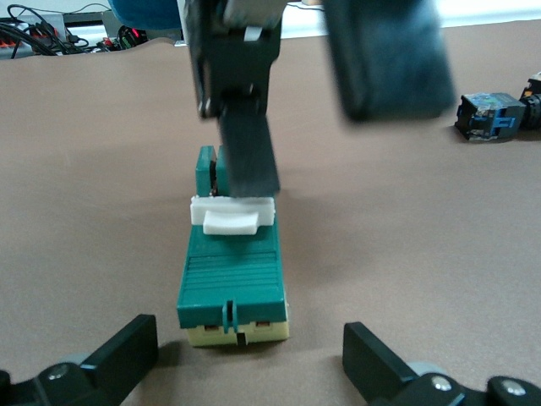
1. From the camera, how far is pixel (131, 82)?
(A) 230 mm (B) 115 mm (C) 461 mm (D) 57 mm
(C)
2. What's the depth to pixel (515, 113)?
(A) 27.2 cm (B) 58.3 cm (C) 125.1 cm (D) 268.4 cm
(A)
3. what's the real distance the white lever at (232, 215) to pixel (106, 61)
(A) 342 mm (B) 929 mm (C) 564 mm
(C)
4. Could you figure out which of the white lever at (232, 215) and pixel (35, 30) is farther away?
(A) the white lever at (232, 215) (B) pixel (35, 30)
(B)
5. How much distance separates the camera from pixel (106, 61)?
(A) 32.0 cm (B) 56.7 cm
(B)
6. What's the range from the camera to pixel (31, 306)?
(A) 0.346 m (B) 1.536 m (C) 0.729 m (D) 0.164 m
(D)
